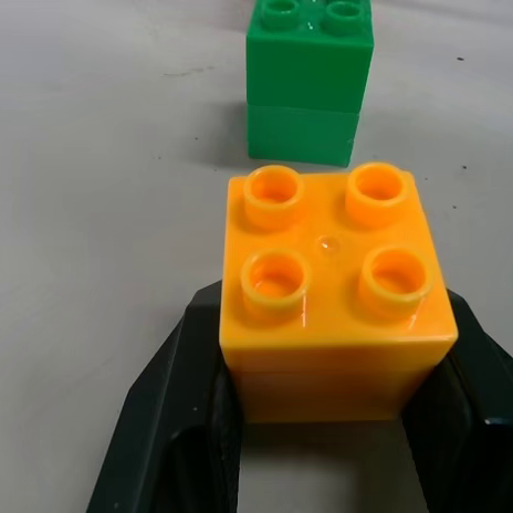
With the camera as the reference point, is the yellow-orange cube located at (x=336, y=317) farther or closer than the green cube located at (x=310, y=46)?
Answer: closer
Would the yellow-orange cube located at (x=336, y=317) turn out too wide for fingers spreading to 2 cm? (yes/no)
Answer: yes
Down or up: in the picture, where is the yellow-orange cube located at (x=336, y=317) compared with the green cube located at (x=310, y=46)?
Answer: down
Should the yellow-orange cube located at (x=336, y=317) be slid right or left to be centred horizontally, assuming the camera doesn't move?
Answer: left
